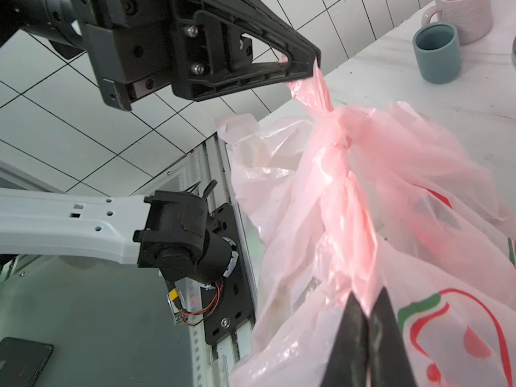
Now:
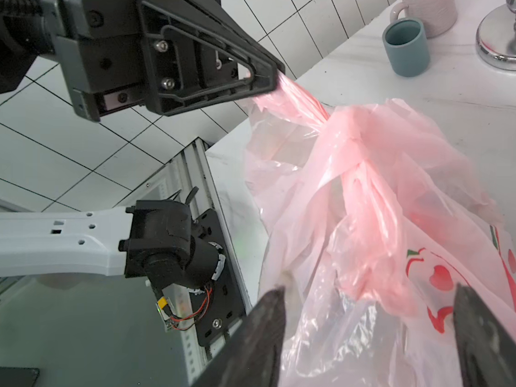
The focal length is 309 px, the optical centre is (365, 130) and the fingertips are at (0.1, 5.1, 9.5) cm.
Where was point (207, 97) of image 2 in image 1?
[240, 82]
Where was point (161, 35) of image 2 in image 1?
[193, 20]
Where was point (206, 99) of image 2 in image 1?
[239, 84]
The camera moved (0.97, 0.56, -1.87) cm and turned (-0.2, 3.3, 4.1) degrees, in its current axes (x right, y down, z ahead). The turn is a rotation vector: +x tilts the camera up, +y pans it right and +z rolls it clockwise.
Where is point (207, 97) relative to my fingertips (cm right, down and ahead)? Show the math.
Match in image 1: (240, 82)
Lens distortion: small
Without the rotation = (240, 82) rotated by (0.2, -3.3, -4.1) degrees = (215, 90)
Parallax in x = 215 - 207 = 8 px, too small to triangulate
Estimated depth ~ 19.5 cm
Right of the camera ~ -10.0 cm
Down from the camera ~ -1.9 cm
From the fingertips = (right, down, depth) - fingertips = (-10.0, -1.9, 19.5) - (0.1, 5.1, 9.5) = (-10.1, -7.0, 10.0) cm
Between the fingers? no
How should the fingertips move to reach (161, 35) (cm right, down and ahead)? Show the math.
Match in image 1: (193, 20)
Lens distortion: small
Without the rotation = (193, 20) rotated by (0.2, -3.3, -4.1) degrees = (161, 29)
Parallax in y = 29 - 35 = -6 px, too small to triangulate
Estimated depth ~ 17.6 cm
Right of the camera ~ -11.6 cm
Down from the camera ~ -5.0 cm
From the fingertips = (right, down, depth) - fingertips = (-11.6, -5.0, 17.6) - (0.1, 5.1, 9.5) = (-11.7, -10.1, 8.1) cm
Between the fingers? no
